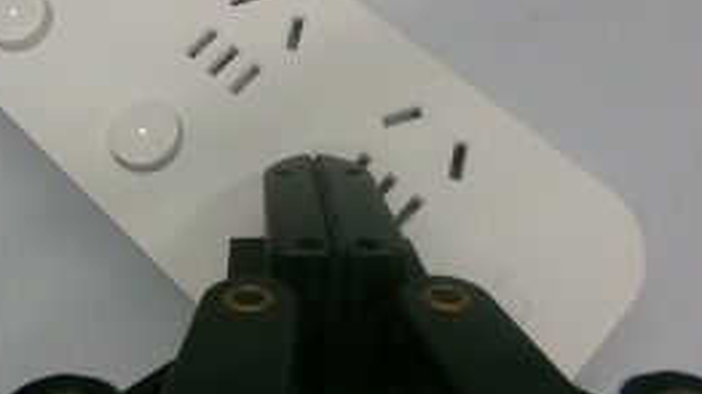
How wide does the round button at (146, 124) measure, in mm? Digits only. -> 15
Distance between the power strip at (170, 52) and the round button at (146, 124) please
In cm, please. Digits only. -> 1.8
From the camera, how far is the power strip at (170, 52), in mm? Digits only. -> 126
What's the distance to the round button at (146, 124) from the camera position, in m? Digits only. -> 0.120
